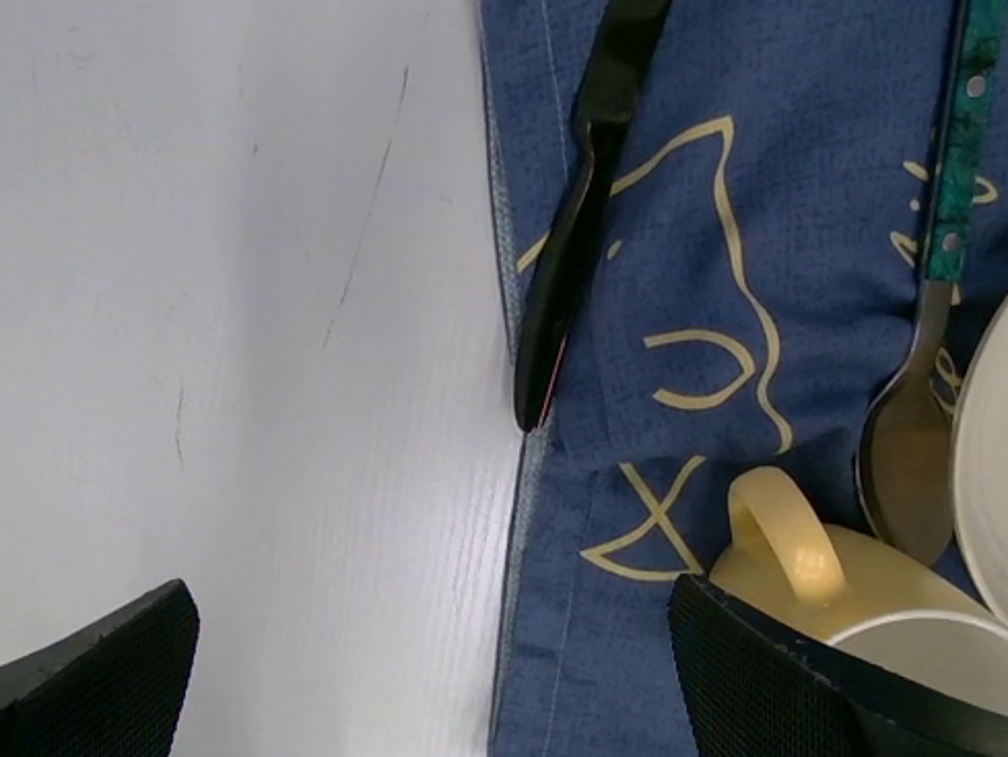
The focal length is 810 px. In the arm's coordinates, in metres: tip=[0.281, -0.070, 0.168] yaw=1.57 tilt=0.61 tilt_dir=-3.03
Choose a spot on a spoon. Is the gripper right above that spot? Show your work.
Spoon: pixel (901, 469)
Where the gripper would land: (468, 432)
Error right in the image ≈ 0.145 m
Error up in the image ≈ -0.007 m
Image right, in the arm's axes = (cos(yaw), sin(yaw)) = (cos(1.57), sin(1.57)) = (0.001, 1.000)
Image up, in the arm's axes = (-sin(yaw), cos(yaw)) = (-1.000, 0.001)
Move = error right × image right + error up × image up = 0.145 × (0.001, 1.000) + (-0.007) × (-1.000, 0.001) = (0.007, 0.145) m
Target = tip + move = (0.281, -0.070) + (0.007, 0.145) = (0.288, 0.075) m
Distance to move = √(0.007² + 0.145²) = 0.145 m
Lined up (within 0.02 m)? 0.145 ≥ 0.02, so no
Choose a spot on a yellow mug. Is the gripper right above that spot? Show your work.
Yellow mug: pixel (829, 582)
Where the gripper would land: (468, 432)
Error right in the image ≈ 0.106 m
Error up in the image ≈ -0.029 m
Image right, in the arm's axes = (cos(yaw), sin(yaw)) = (cos(1.57), sin(1.57)) = (0.001, 1.000)
Image up, in the arm's axes = (-sin(yaw), cos(yaw)) = (-1.000, 0.001)
Move = error right × image right + error up × image up = 0.106 × (0.001, 1.000) + (-0.029) × (-1.000, 0.001) = (0.029, 0.106) m
Target = tip + move = (0.281, -0.070) + (0.029, 0.106) = (0.310, 0.036) m
Distance to move = √(0.029² + 0.106²) = 0.110 m
Lined up (within 0.02 m)? 0.110 ≥ 0.02, so no
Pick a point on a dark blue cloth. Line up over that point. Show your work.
Dark blue cloth: pixel (747, 320)
Where the gripper would land: (468, 432)
Error right in the image ≈ 0.090 m
Error up in the image ≈ 0.041 m
Image right, in the arm's axes = (cos(yaw), sin(yaw)) = (cos(1.57), sin(1.57)) = (0.001, 1.000)
Image up, in the arm's axes = (-sin(yaw), cos(yaw)) = (-1.000, 0.001)
Move = error right × image right + error up × image up = 0.090 × (0.001, 1.000) + 0.041 × (-1.000, 0.001) = (-0.041, 0.090) m
Target = tip + move = (0.281, -0.070) + (-0.041, 0.090) = (0.240, 0.020) m
Distance to move = √((-0.041)² + 0.090²) = 0.099 m
Lined up before the move (within 0.02 m)? 0.099 ≥ 0.02, so no
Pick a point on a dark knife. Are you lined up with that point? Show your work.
Dark knife: pixel (605, 104)
Where the gripper would land: (468, 432)
Error right in the image ≈ 0.044 m
Error up in the image ≈ 0.108 m
Image right, in the arm's axes = (cos(yaw), sin(yaw)) = (cos(1.57), sin(1.57)) = (0.001, 1.000)
Image up, in the arm's axes = (-sin(yaw), cos(yaw)) = (-1.000, 0.001)
Move = error right × image right + error up × image up = 0.044 × (0.001, 1.000) + 0.108 × (-1.000, 0.001) = (-0.108, 0.044) m
Target = tip + move = (0.281, -0.070) + (-0.108, 0.044) = (0.173, -0.026) m
Distance to move = √((-0.108)² + 0.044²) = 0.117 m
Lined up (within 0.02 m)? 0.117 ≥ 0.02, so no
